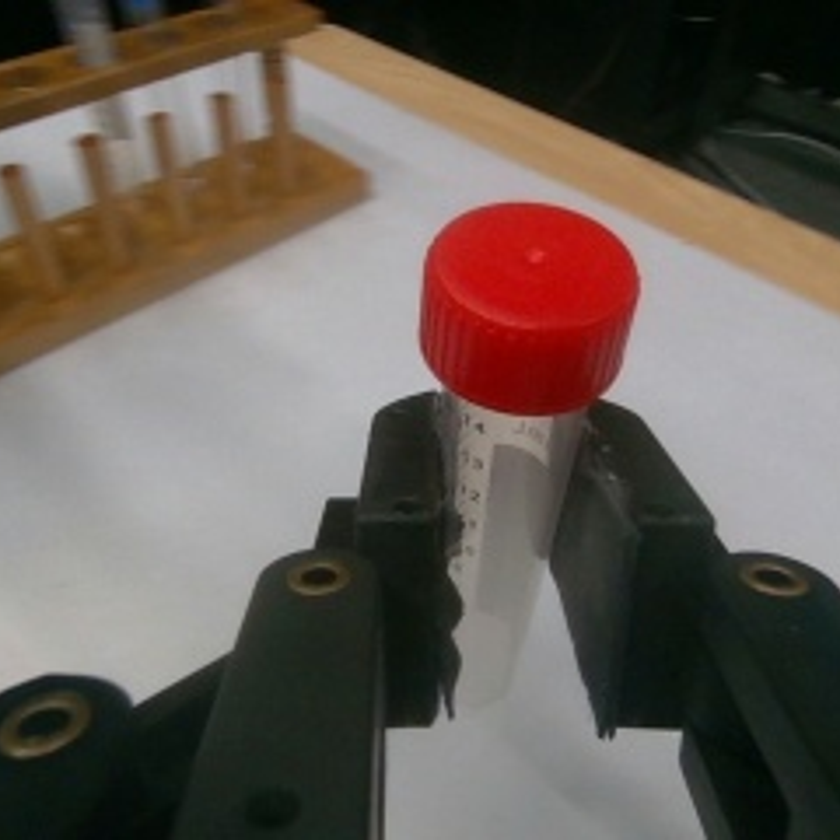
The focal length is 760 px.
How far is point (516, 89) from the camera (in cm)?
150.8
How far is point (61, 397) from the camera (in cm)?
29.4
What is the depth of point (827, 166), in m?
1.730
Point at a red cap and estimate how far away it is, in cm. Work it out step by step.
Position in the image: (533, 271)
Edge pixels: (425, 301), (631, 317)
Apparent size = sqrt((631 - 425)^2 + (317 - 301)^2) = 207 px
Real size ≈ 1.6 cm
Distance from the camera = focal length * real size / apparent size = 760 * 1.6 / 207 = 5.9 cm
